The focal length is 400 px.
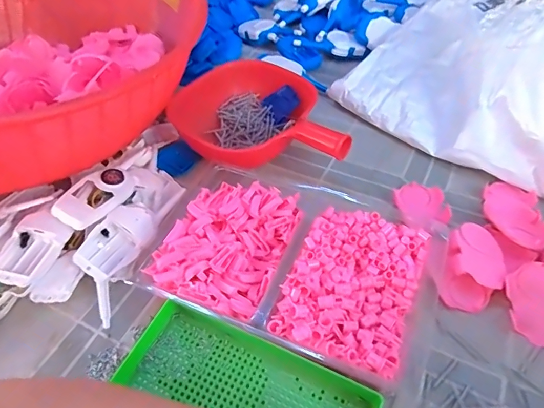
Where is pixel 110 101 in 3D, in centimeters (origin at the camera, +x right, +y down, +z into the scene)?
(-17.5, -11.1, 43.2)

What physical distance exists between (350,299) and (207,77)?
0.435 meters

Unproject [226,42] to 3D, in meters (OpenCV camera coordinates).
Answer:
(-0.096, -0.338, 0.833)

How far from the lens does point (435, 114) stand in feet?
2.020

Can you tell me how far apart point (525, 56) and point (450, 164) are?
0.168 meters

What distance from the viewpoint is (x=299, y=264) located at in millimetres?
448

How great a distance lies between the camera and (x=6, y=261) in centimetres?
46.6

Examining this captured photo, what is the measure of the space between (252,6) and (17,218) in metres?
0.741

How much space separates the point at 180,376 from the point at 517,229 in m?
0.434

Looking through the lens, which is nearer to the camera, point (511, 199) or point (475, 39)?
point (511, 199)

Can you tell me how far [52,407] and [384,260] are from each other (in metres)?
0.343

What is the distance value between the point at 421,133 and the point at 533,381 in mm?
362

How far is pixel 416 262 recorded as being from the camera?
1.492 feet

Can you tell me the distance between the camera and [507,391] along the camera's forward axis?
1.312ft

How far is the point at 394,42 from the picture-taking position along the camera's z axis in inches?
28.61

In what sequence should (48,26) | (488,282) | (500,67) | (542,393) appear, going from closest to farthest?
(542,393) < (488,282) < (500,67) < (48,26)

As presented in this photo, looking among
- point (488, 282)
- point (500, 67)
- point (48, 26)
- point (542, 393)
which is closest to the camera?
point (542, 393)

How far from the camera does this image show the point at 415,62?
0.684 metres

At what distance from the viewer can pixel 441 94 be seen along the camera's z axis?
62.6 cm

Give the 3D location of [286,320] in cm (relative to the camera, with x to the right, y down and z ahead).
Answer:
(1.4, 11.9, 41.0)

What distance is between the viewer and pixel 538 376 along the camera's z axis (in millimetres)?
407

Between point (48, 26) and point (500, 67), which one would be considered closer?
point (500, 67)

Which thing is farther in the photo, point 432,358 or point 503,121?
point 503,121
